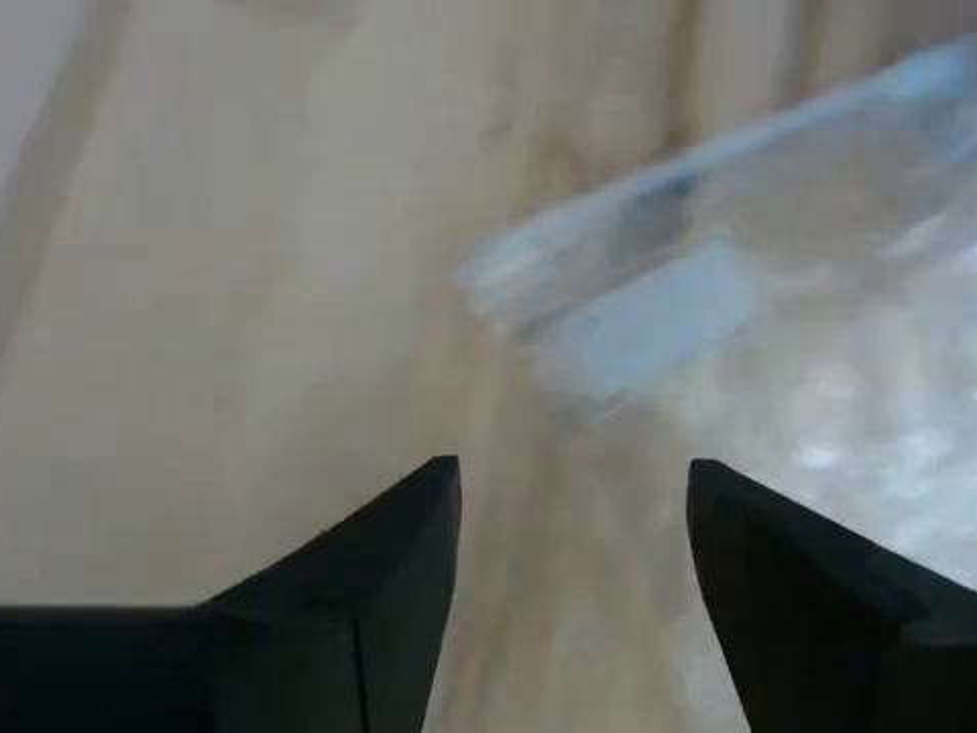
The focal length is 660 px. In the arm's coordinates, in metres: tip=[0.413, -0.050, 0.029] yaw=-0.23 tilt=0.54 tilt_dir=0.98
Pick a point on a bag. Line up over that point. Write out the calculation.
Bag: at (813, 306)
Going straight down, the gripper lands at: (528, 484)
Gap right in the image ≈ 0.073 m
Gap up in the image ≈ 0.043 m
Image right, in the arm's axes = (cos(yaw), sin(yaw)) = (cos(-0.23), sin(-0.23)) = (0.974, -0.228)
Image up, in the arm's axes = (-sin(yaw), cos(yaw)) = (0.228, 0.974)
Move = gap right · image right + gap up · image up = 0.073 · (0.974, -0.228) + 0.043 · (0.228, 0.974) = (0.081, 0.025) m
New position = tip + move = (0.413, -0.050) + (0.081, 0.025) = (0.494, -0.025) m
Length of the move = √(0.081² + 0.025²) = 0.085 m
Lined up before the move (within 0.02 m)? 0.085 ≥ 0.02, so no
